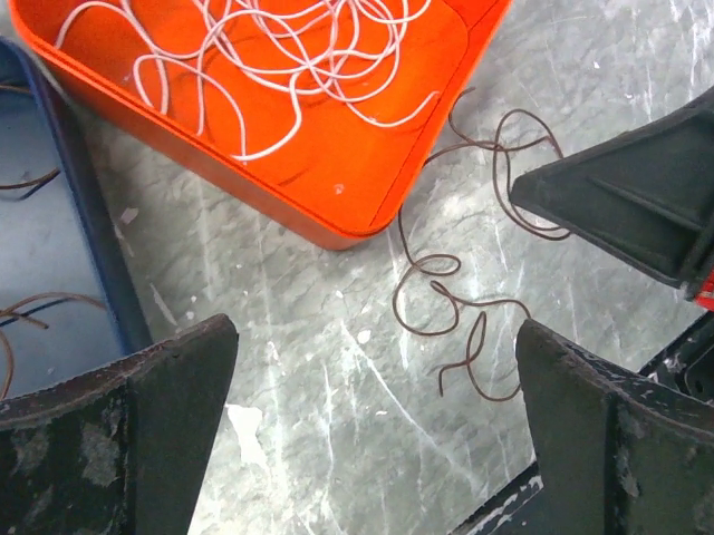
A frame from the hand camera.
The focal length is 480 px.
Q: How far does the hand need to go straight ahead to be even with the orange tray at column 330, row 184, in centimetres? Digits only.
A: 13.6
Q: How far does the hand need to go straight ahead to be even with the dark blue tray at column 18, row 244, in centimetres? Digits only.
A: 7.2
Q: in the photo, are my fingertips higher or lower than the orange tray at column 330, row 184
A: lower
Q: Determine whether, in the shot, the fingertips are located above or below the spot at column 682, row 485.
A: above
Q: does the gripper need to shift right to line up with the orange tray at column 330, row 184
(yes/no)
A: no
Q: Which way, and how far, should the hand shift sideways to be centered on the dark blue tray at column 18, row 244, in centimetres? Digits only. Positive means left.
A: 17.5
